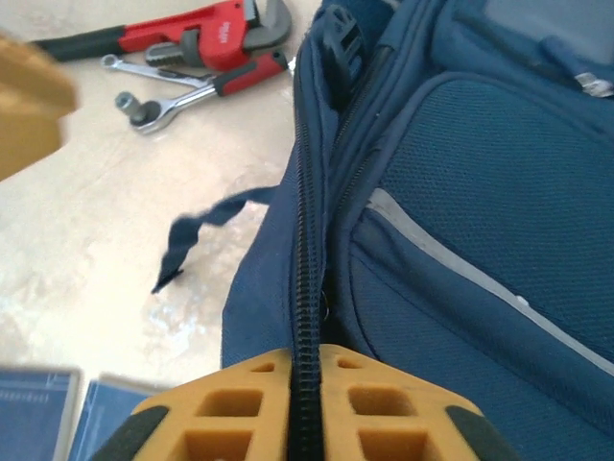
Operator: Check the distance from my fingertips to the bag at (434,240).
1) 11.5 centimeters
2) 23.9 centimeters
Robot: 1
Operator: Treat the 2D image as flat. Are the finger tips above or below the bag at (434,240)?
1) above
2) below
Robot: 2
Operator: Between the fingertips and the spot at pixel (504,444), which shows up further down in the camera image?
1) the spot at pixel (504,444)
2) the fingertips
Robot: 1
